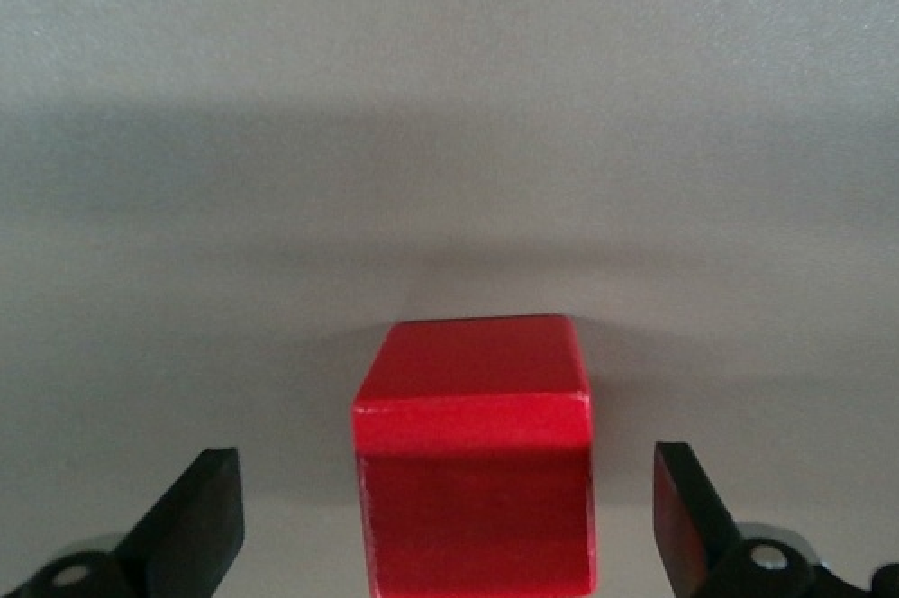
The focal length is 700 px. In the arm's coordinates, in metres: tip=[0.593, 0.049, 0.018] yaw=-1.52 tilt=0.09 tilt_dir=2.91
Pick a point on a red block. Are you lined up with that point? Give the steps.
Red block: pixel (472, 407)
Where the gripper would land: (452, 459)
Error right in the image ≈ 0.006 m
Error up in the image ≈ 0.023 m
Image right, in the arm's axes = (cos(yaw), sin(yaw)) = (cos(-1.52), sin(-1.52)) = (0.051, -0.999)
Image up, in the arm's axes = (-sin(yaw), cos(yaw)) = (0.999, 0.051)
Move = error right × image right + error up × image up = 0.006 × (0.051, -0.999) + 0.023 × (0.999, 0.051) = (0.023, -0.005) m
New position = tip + move = (0.593, 0.049) + (0.023, -0.005) = (0.616, 0.044) m
Distance to move = √(0.023² + (-0.005)²) = 0.024 m
Lined up (within 0.02 m)? 0.024 ≥ 0.02, so no
